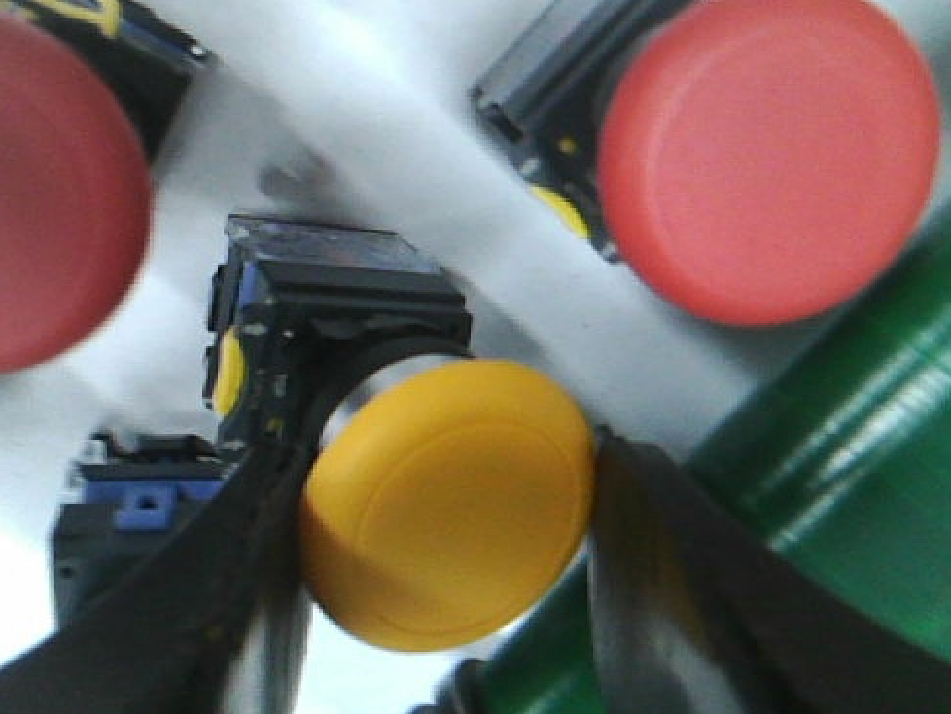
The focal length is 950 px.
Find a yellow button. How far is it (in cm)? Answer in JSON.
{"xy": [448, 506], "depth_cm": 11.4}
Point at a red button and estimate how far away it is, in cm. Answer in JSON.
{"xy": [767, 166], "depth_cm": 10.4}
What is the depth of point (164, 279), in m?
0.18
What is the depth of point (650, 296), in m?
0.19
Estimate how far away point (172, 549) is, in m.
0.09
